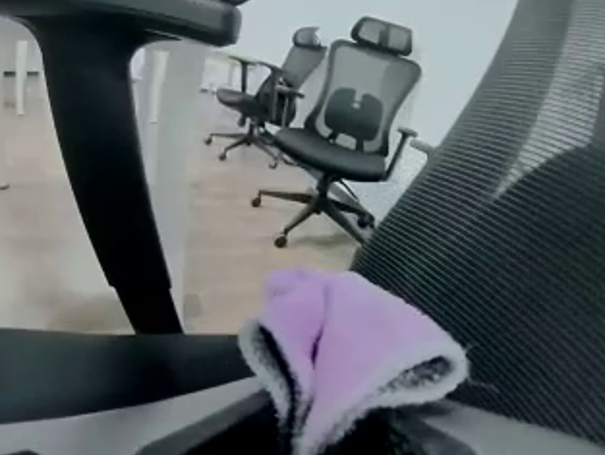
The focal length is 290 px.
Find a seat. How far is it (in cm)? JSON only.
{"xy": [352, 130], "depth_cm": 153.2}
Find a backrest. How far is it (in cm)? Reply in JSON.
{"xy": [370, 74], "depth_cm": 144.6}
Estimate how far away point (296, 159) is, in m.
1.161
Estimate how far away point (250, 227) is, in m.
1.354
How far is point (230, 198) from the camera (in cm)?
155.2
